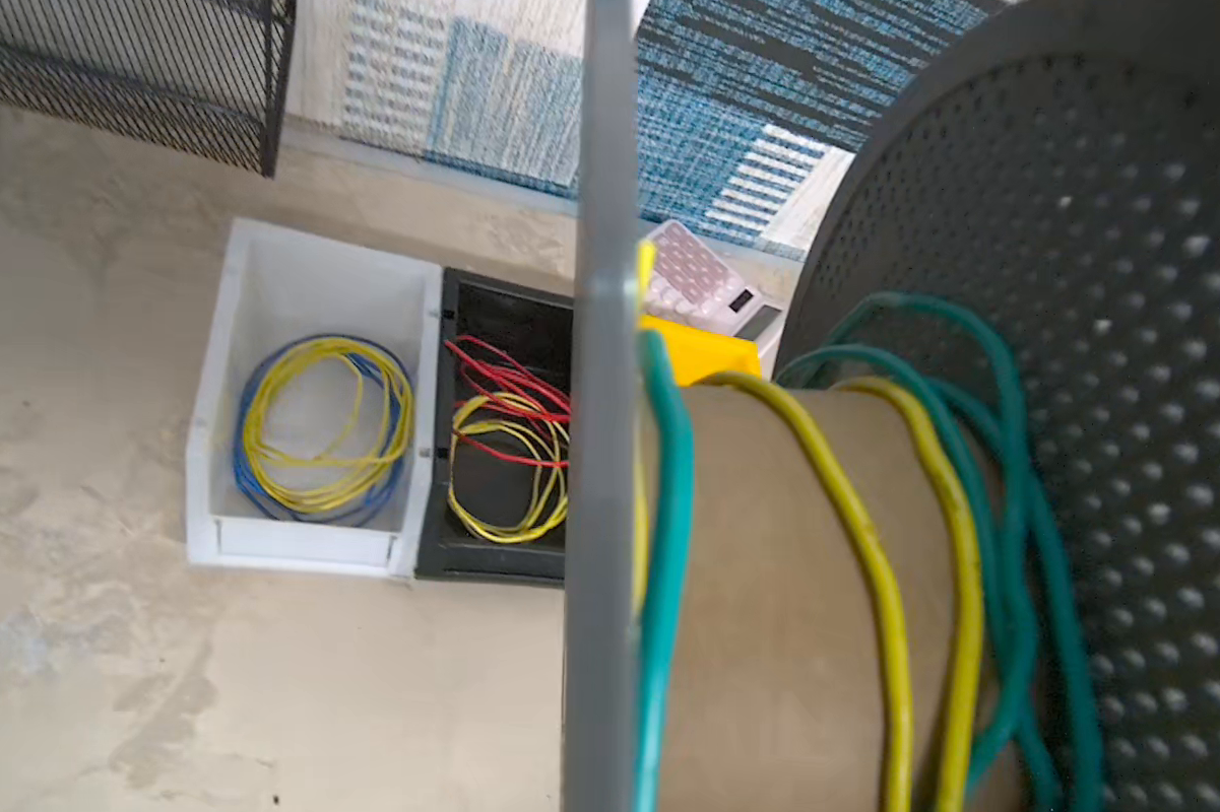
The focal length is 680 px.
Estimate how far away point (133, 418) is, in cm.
41.2
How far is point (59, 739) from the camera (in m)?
0.35
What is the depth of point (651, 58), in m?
0.53
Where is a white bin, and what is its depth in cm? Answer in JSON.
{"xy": [301, 285], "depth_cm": 42.9}
